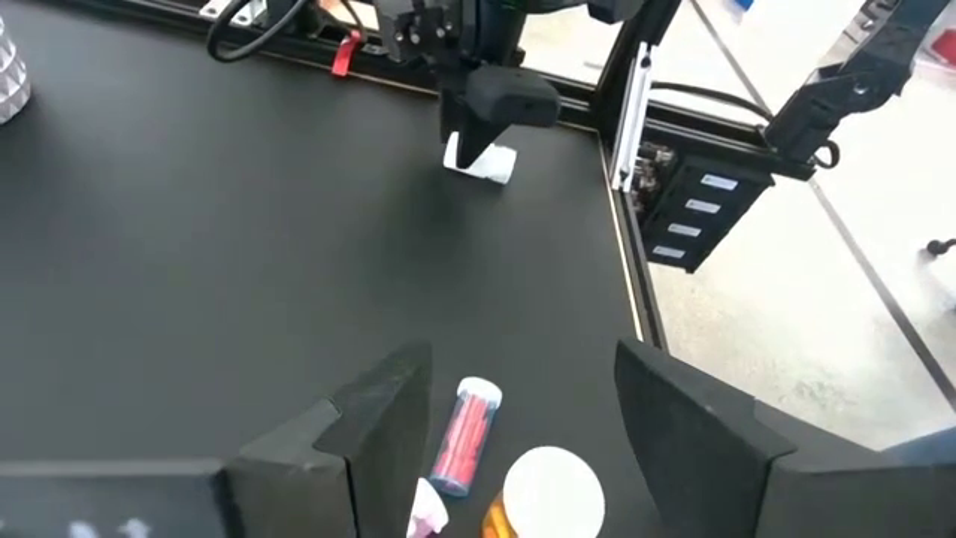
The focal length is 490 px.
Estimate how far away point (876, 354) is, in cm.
162.5
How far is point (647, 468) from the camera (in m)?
0.090
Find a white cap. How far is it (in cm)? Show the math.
Pixel: (553, 499)
Endpoints: (504, 492), (602, 492)
Span in pixels = 602 − 504 = 98 px
Physical span ≈ 4.5 cm
Depth = focal length × physical span ÷ span in pixels = 490 × 4.5 ÷ 98 = 22.5 cm
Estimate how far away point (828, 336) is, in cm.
163.0
